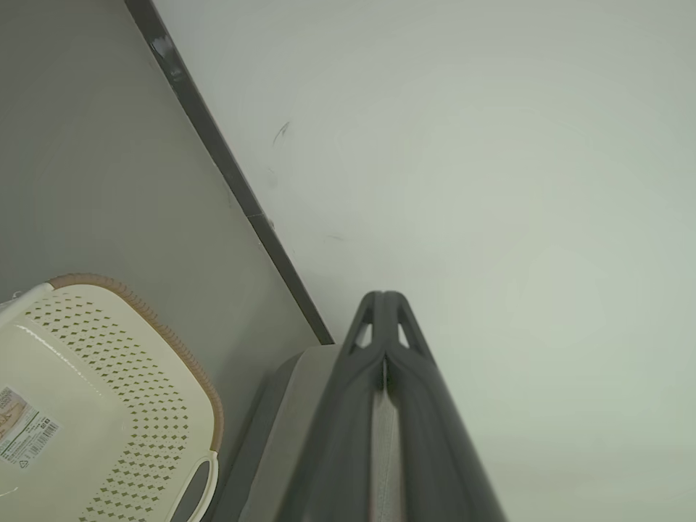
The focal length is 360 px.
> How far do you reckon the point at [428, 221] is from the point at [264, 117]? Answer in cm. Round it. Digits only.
29
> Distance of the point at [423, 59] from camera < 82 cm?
yep
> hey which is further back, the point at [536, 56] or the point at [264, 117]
point at [264, 117]
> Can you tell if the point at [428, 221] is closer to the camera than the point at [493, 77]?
nope
